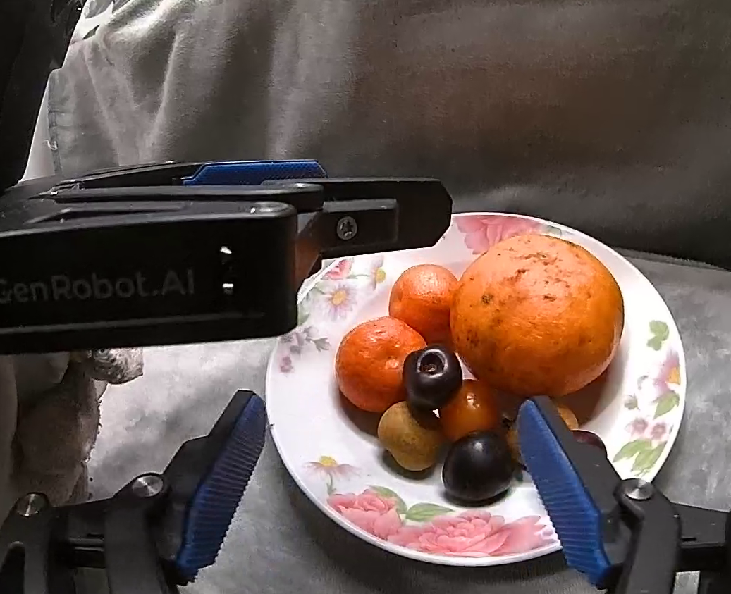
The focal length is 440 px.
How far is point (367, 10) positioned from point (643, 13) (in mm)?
140

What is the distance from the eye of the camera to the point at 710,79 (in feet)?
0.461

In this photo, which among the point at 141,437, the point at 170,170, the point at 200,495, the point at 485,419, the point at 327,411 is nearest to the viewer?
the point at 200,495

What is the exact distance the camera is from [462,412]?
0.158 metres

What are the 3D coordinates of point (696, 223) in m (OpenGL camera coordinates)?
(0.191, 0.042, -0.195)

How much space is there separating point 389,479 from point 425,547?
0.038 meters

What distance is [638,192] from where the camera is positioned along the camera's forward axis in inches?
8.08

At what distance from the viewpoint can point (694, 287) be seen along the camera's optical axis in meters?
0.194

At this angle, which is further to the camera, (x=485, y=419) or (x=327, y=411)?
(x=327, y=411)

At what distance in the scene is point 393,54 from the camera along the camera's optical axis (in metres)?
0.207

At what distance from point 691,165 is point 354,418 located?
21.7 cm

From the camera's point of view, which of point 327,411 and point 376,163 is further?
point 376,163

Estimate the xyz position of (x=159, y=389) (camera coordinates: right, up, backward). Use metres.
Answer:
(-0.121, -0.054, -0.231)

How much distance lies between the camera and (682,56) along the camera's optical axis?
0.465 feet

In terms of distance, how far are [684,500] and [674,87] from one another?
0.624ft

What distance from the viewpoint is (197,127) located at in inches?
12.05

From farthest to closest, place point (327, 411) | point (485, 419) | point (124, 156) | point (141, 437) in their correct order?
point (124, 156) > point (141, 437) > point (327, 411) > point (485, 419)

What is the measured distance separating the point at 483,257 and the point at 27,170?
0.537 metres

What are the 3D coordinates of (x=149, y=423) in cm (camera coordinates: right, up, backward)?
(-12.1, -7.1, -21.5)

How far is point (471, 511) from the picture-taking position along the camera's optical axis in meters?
0.136

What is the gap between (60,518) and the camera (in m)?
0.065

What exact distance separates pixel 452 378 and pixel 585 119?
0.154 metres

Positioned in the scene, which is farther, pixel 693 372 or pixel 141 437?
pixel 141 437
